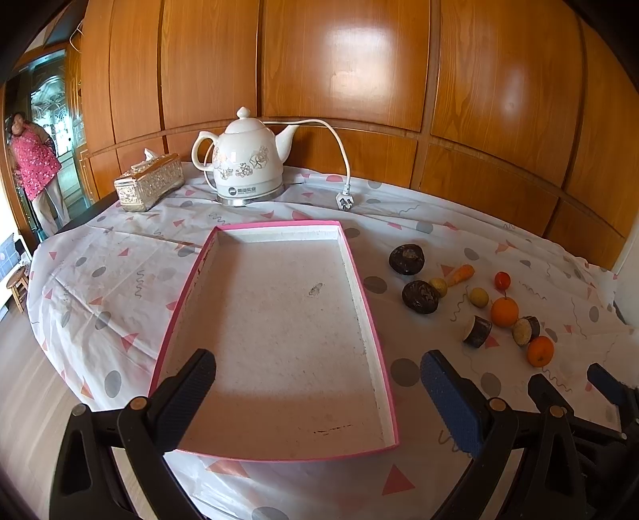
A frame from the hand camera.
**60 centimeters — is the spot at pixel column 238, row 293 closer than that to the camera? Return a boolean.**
True

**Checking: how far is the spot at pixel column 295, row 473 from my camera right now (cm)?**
13.9 centimeters

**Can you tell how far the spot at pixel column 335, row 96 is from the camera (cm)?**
41.8 centimeters

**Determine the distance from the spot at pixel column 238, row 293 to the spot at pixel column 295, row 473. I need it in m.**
0.198 meters

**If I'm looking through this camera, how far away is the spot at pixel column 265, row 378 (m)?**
0.197 meters

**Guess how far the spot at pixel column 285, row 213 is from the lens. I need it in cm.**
41.3 centimeters

